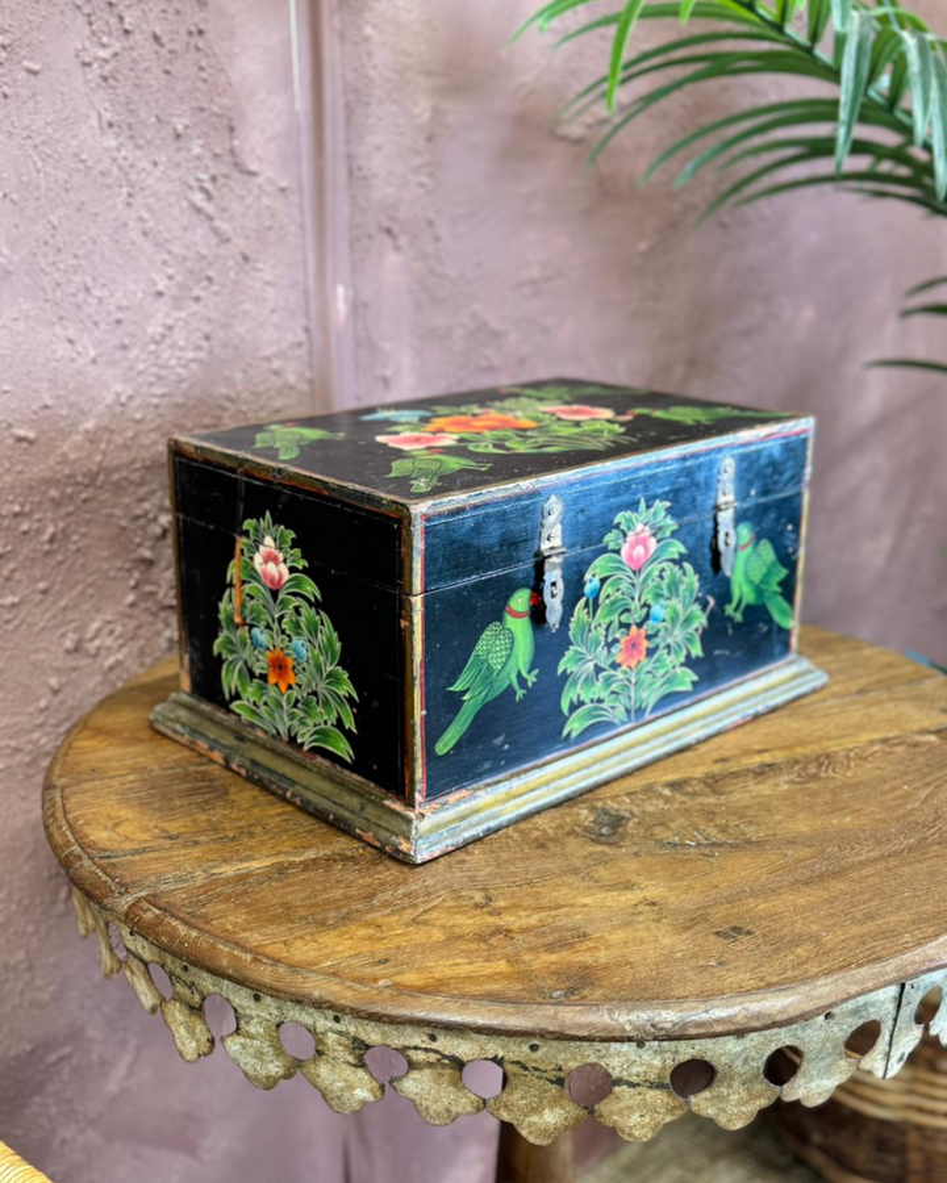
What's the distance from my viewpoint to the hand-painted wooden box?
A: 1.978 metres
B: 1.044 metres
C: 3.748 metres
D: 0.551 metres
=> B
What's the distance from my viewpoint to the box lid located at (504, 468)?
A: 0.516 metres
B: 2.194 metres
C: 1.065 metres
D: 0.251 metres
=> C
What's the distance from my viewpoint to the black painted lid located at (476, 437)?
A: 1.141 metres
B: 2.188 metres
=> A
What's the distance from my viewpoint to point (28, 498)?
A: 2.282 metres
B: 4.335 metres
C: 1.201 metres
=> C
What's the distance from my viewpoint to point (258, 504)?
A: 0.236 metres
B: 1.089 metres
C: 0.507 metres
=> B
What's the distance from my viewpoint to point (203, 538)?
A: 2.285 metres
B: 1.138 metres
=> B
